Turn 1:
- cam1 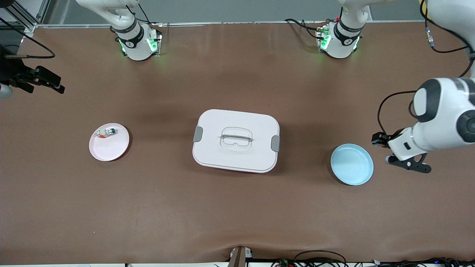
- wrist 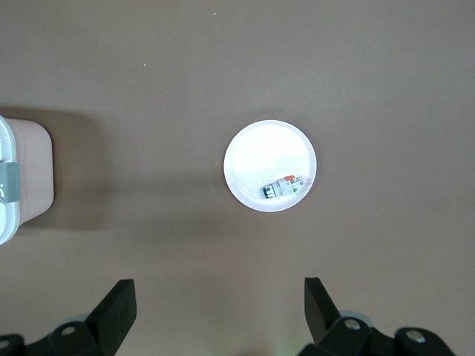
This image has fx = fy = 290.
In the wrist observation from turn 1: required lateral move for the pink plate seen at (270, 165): right
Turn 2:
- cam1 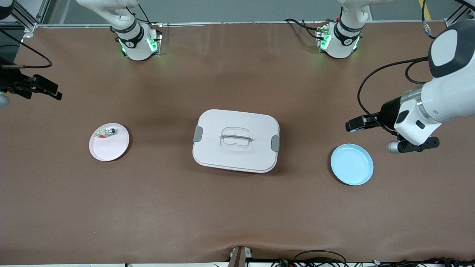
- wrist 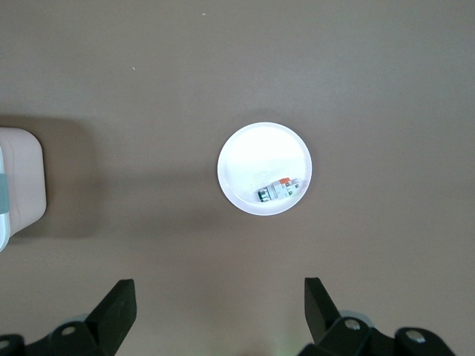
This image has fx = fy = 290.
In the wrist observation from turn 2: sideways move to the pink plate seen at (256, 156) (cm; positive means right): +4.8
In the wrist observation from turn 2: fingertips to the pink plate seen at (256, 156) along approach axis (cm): 41.3
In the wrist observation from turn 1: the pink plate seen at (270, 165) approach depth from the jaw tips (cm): 42.6
